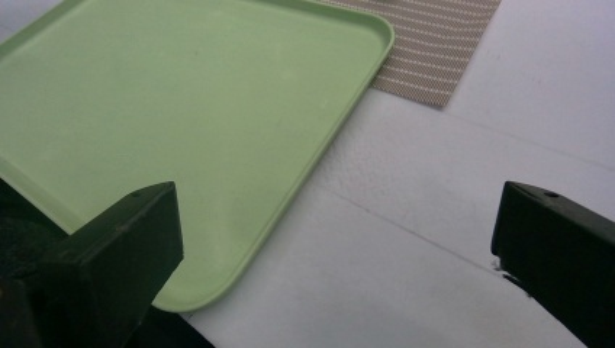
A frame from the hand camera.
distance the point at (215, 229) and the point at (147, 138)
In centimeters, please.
10.5 centimeters
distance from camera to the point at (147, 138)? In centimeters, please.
24.7 centimeters
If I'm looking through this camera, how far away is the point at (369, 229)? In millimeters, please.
186 millimeters
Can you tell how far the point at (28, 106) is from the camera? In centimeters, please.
28.8 centimeters
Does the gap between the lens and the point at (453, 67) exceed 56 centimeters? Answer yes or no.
No
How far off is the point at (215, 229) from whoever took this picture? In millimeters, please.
198 millimeters
